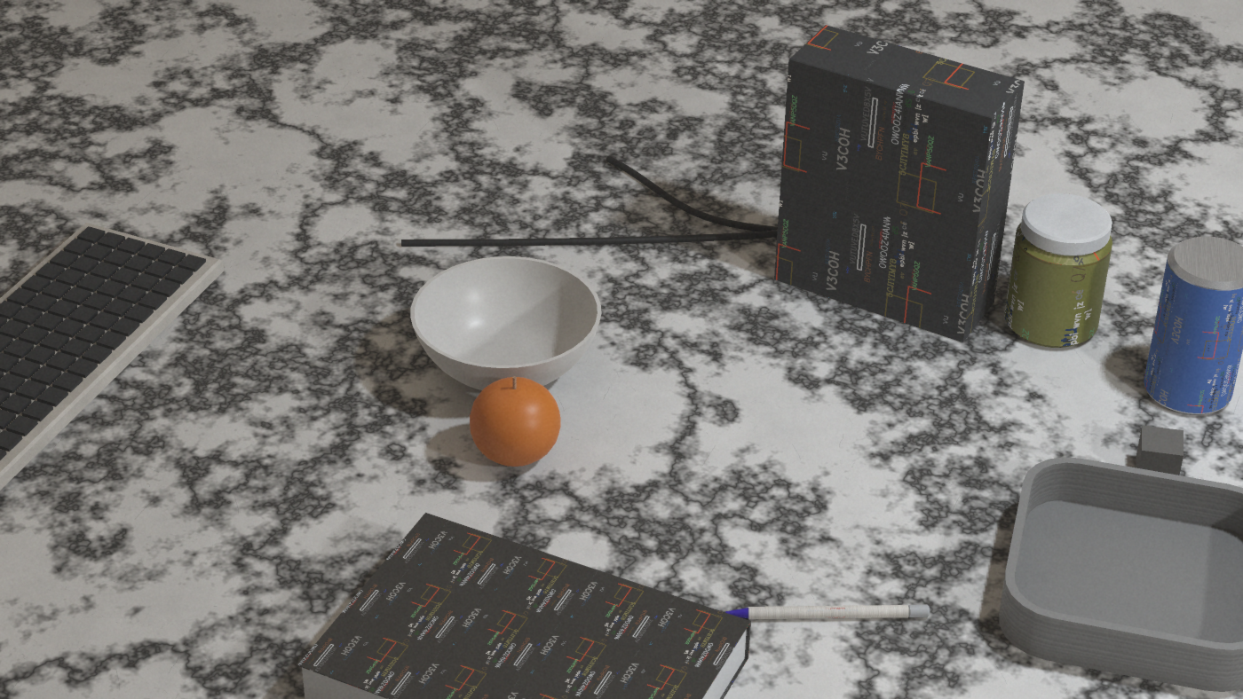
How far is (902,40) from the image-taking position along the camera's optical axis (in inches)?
85.22

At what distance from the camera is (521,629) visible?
4.821 feet

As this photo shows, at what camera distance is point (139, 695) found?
1.465 m

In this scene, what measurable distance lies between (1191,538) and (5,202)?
1001 mm

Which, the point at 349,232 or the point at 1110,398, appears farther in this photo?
the point at 349,232

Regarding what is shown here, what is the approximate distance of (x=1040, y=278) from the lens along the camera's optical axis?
68.47 inches

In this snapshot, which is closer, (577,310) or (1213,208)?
(577,310)

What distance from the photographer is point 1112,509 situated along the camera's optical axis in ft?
5.315

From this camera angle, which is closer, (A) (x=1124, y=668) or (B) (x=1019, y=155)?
(A) (x=1124, y=668)

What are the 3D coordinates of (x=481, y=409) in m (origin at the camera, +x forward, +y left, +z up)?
(1.625, 0.099, -0.042)

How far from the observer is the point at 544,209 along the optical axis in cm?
192.3

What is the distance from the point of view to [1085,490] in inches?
63.71

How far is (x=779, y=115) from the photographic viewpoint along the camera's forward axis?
2051mm

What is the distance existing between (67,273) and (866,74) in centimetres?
64.5

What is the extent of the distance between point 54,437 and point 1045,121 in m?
0.918

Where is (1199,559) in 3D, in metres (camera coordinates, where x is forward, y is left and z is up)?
(1.579, -0.398, -0.145)

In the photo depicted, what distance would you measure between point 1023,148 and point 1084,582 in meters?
0.565
